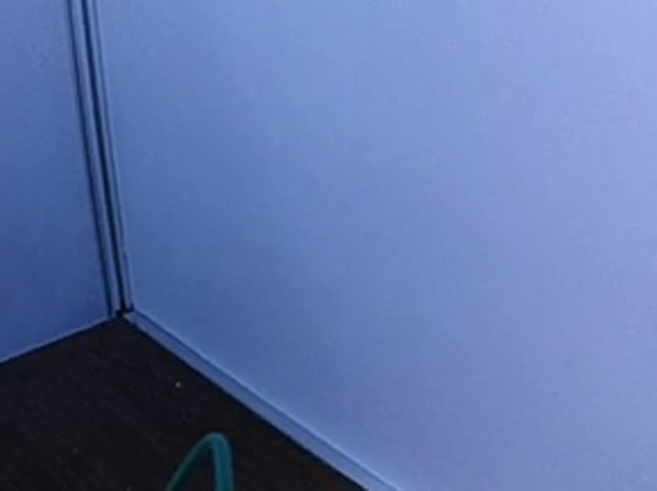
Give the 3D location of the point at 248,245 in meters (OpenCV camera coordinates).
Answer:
(-0.085, 0.000, 0.814)

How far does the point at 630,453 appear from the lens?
0.514 m

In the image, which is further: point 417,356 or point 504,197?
point 417,356

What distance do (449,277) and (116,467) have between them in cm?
39.4

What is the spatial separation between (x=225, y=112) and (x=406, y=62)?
9.95 inches

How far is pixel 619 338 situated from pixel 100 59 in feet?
2.378

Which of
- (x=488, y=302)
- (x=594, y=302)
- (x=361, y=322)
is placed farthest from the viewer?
(x=361, y=322)

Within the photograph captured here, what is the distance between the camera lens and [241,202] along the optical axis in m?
0.799

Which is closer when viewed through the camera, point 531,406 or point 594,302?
point 594,302

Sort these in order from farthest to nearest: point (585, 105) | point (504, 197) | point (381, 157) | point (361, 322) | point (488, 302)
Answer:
point (361, 322) > point (381, 157) > point (488, 302) > point (504, 197) > point (585, 105)

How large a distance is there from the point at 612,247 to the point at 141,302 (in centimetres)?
72.3

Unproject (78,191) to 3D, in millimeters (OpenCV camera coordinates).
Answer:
(-337, -78, 1005)

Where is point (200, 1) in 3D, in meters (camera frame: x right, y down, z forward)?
(-0.126, -0.253, 0.757)

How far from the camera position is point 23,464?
29.10 inches

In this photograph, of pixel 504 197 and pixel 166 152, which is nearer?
pixel 504 197

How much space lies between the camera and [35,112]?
0.929m

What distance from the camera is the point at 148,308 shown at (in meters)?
1.035

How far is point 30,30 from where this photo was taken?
2.924 feet

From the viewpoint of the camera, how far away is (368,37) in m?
0.605

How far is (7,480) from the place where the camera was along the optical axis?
712 mm

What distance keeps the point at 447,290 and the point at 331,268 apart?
0.454ft

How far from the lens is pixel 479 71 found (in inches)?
21.07

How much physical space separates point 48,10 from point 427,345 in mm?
633
